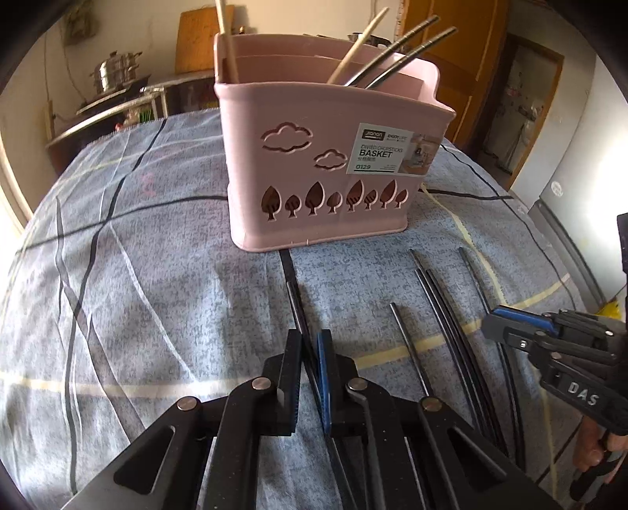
Relative to the camera, pixel (307, 465) sits at a depth of 9 cm.
Pixel (457, 110) lies at roughly 111 cm from the camera.
Comparing pixel (387, 314) with pixel (353, 134), the nearer to the camera is pixel (353, 134).
Comparing pixel (472, 157) with pixel (310, 155), the object at greater depth is pixel (472, 157).
The distance from the camera to pixel (332, 145) is 12 cm.
Measured point to point, pixel (387, 314) and pixel (332, 145) are 10 cm apart.
